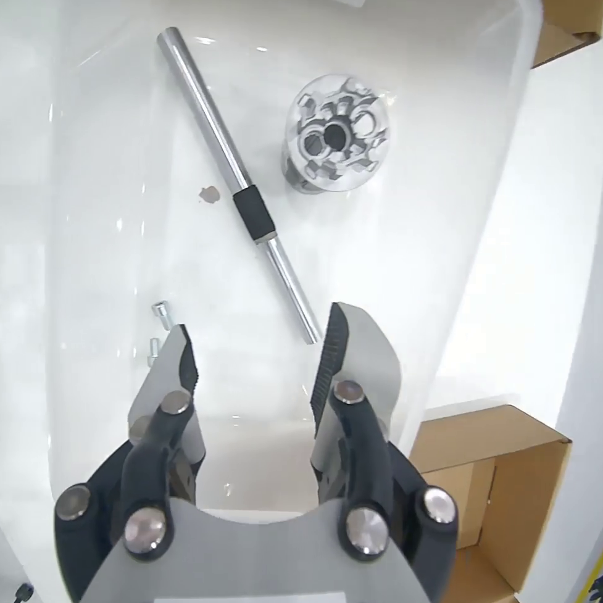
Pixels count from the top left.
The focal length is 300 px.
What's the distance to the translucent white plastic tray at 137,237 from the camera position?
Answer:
Roughly 21.3 cm.
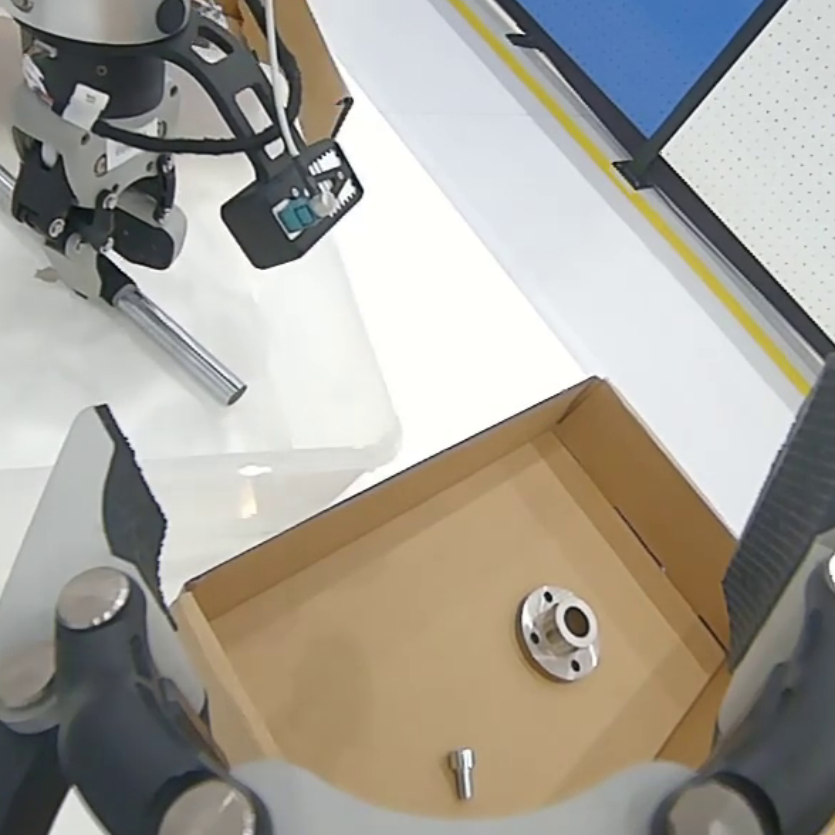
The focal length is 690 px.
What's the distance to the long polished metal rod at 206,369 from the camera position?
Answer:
Roughly 37.0 cm.
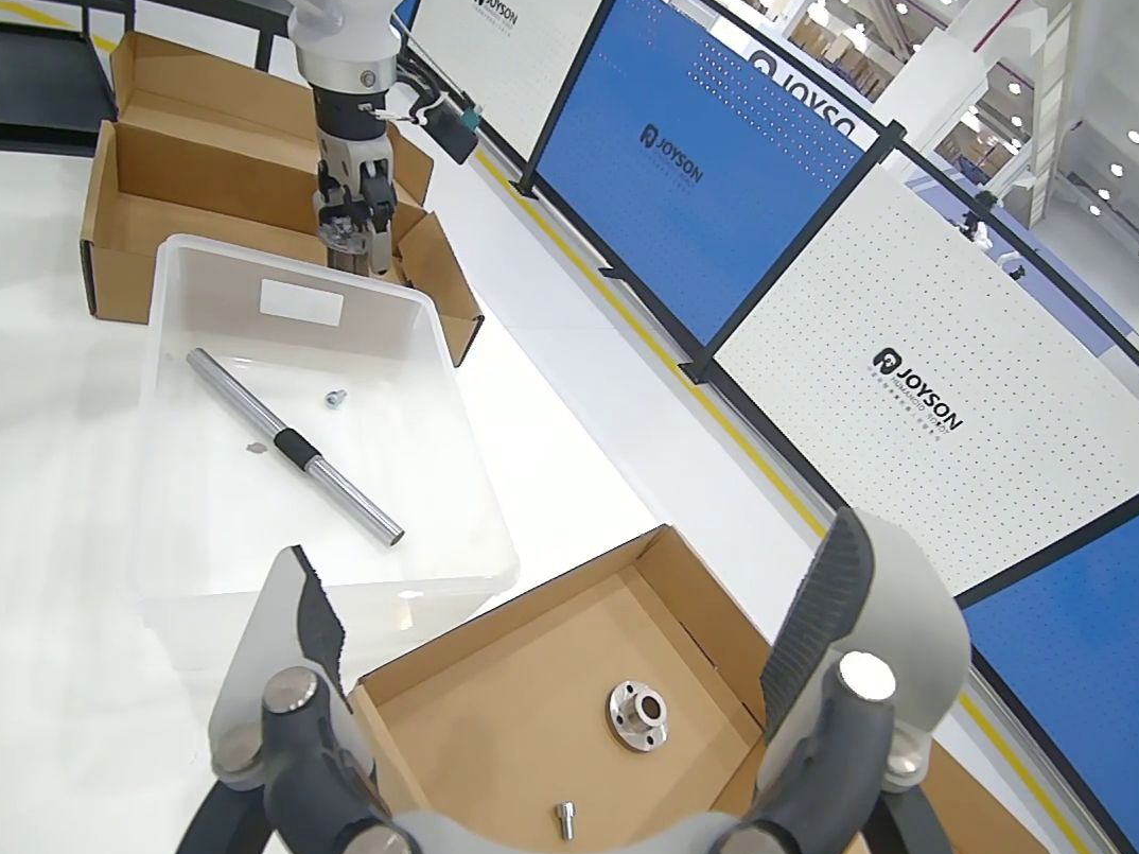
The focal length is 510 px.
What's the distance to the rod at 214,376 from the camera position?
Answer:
Roughly 37.5 cm.
